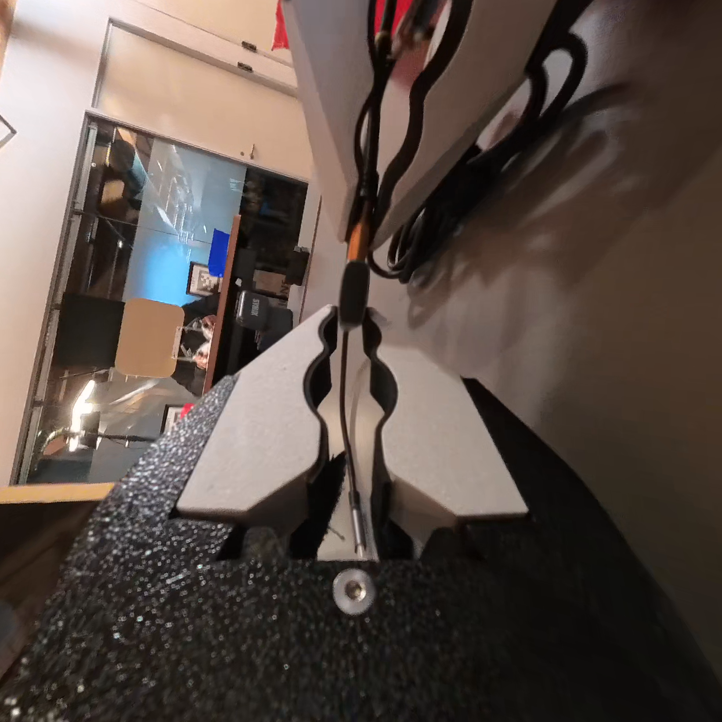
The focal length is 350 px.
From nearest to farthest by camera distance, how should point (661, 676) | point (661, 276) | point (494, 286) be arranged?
1. point (661, 676)
2. point (661, 276)
3. point (494, 286)

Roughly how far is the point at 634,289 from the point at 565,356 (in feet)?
0.083

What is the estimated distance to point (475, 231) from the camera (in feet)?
0.527

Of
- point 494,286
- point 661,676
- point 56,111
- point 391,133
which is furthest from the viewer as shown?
point 56,111

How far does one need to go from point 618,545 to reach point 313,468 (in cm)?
5.4

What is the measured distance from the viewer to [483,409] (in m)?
0.087

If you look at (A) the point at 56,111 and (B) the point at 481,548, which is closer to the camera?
(B) the point at 481,548

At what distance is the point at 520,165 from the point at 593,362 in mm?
86

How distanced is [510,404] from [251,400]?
0.089 metres

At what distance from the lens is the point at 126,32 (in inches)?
128.88

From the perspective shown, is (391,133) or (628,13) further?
(391,133)

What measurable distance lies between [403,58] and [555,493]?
341 millimetres

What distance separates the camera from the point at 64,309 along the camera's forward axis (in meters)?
1.316

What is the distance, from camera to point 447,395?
0.298 feet

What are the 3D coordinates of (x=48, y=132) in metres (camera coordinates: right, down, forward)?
(-2.870, -2.099, 3.073)

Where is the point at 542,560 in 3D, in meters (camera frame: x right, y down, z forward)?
(0.029, 0.032, 0.059)

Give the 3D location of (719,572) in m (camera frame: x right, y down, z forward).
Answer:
(0.069, 0.041, 0.073)

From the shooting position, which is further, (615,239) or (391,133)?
(391,133)

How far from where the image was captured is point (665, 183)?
90 mm

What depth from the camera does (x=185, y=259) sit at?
11.830 feet

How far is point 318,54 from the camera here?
8.4 centimetres

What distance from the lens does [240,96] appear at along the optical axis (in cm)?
368.9

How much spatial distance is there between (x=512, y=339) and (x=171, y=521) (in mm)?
117
